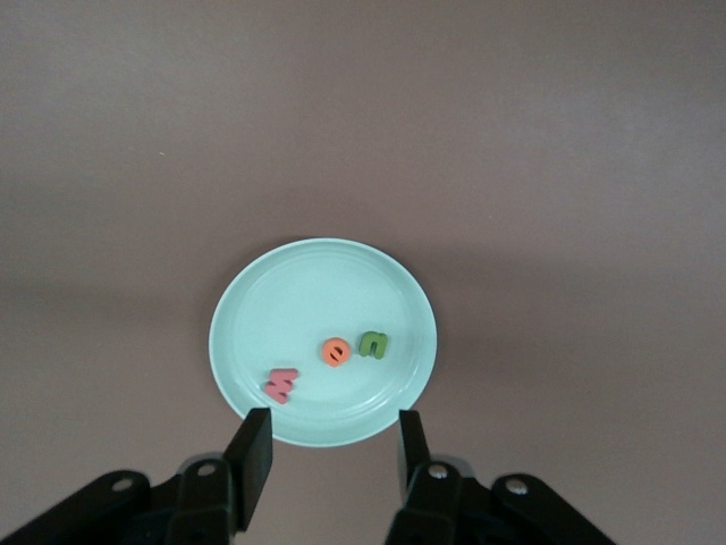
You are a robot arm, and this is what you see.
Distance of the spot at pixel column 74, row 193 from the lens? [cm] Approximately 35.6 cm.
Depth reading at the spot at pixel column 702, row 428? [cm] Approximately 47.9 cm.
Next, the distance between the spot at pixel column 93, row 418 and the spot at pixel column 702, row 428. [cm] Approximately 63.2 cm.
Depth estimate for the spot at pixel column 516, row 260, please. [cm] Approximately 40.8 cm.
Distance of the spot at pixel column 550, row 208 from the lens? [cm] Approximately 39.7 cm.
